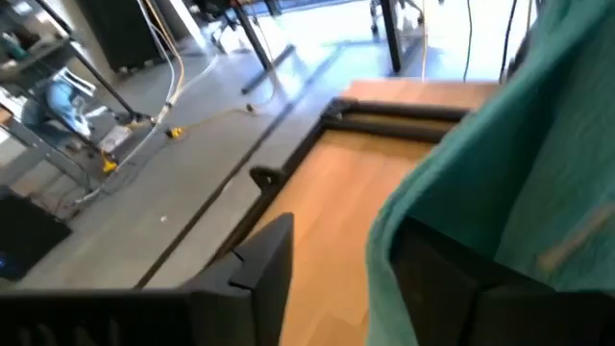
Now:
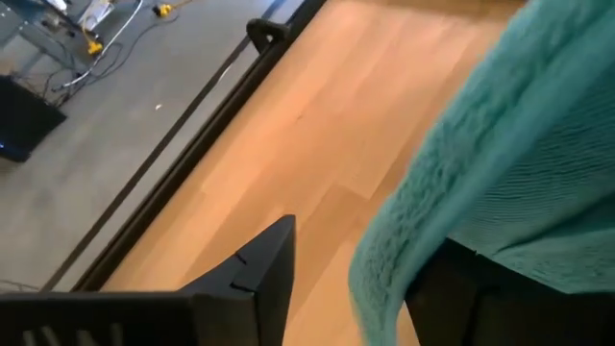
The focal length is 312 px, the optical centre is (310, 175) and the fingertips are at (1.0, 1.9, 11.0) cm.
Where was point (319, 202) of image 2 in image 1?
[314, 330]
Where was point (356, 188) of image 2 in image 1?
[346, 319]
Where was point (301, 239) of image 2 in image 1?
out of view
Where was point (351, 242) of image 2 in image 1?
out of view
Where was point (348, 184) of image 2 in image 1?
[339, 314]
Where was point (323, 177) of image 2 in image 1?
[317, 307]
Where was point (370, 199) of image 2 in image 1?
[359, 326]
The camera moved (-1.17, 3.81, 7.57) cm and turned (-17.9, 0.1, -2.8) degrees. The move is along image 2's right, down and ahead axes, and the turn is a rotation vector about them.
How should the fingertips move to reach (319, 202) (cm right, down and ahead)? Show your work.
In image 1: (314, 330)
Lens distortion: small, but the shift is too small to rely on once the turn is undone
Depth ≈ 35.4 cm
Right of the camera = (x - centre x) * depth / focal length = (319 - 310) * 35.4 / 312 = 1.0 cm
Down from the camera = (y - centre y) * depth / focal length = (202 - 175) * 35.4 / 312 = 3.1 cm
Offset = (right, down, depth) - fingertips = (1.0, 3.1, 35.4) - (1.0, 1.9, 11.0) = (0.0, 1.2, 24.4) cm
If I closed now, would that point be between the fingertips? no
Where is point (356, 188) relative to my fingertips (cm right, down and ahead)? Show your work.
In image 1: (346, 319)
Lens distortion: small
With the camera's turn undone = (346, 319) rotated by (17.9, -0.1, 2.8) degrees = (338, 214)
Parallax in y = 214 - 188 = 26 px
Pixels from centre = 214 - 175 = 39 px
Depth = (focal length * move down - pixels from centre * move ahead) / parallax = (312 * 3.81 - 39 * 7.57) / 26 = (1188.72 - 295.23) / 26 = 893.49 / 26 = 34.4 cm
Right of the camera = (x - centre x) * depth / focal length = (356 - 310) * 34.4 / 312 = 5.1 cm
Down from the camera = (y - centre y) * depth / focal length = (188 - 175) * 34.4 / 312 = 1.4 cm
Offset = (right, down, depth) - fingertips = (5.1, 1.4, 34.4) - (1.0, 1.9, 11.0) = (4.1, -0.5, 23.4) cm
If I closed now, would that point be between the fingertips? no
